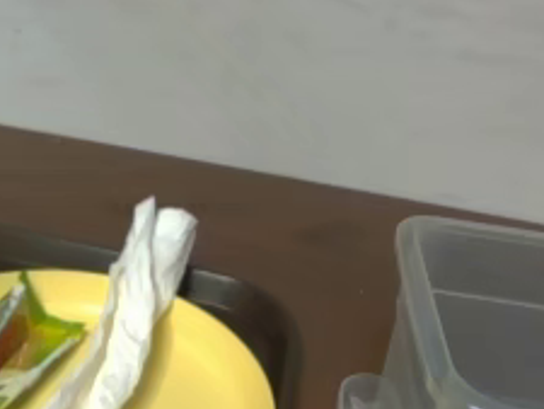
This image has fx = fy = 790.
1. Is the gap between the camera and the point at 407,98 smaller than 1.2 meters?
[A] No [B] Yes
[B]
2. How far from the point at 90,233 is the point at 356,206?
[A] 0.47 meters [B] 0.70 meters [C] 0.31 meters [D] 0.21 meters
[D]
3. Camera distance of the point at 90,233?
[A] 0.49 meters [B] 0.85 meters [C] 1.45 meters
[A]
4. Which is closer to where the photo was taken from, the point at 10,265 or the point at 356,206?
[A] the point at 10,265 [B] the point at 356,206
[A]
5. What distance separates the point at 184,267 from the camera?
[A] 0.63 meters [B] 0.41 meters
[B]
